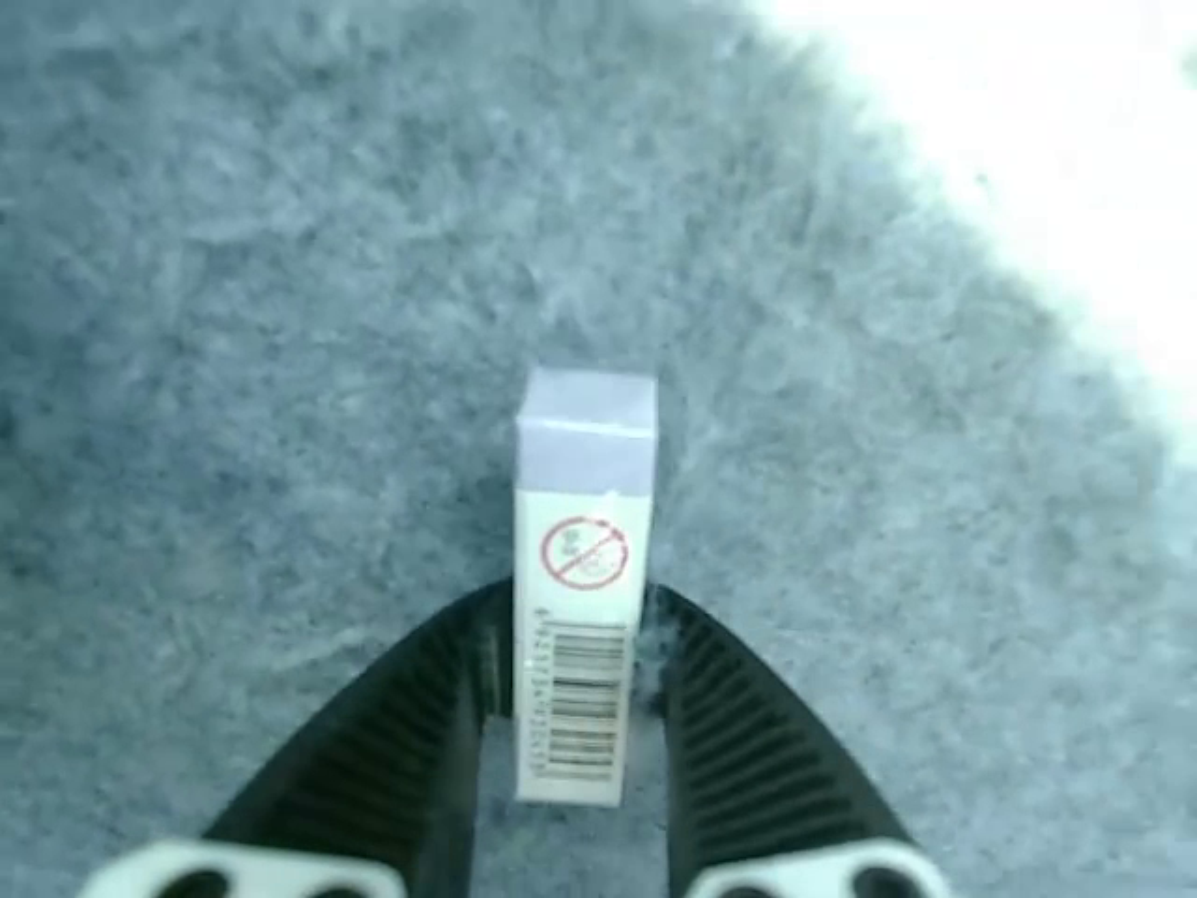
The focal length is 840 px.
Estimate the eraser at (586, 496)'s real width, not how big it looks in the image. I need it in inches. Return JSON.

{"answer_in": 0.6}

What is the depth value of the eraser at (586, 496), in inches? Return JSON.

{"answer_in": 3.8}

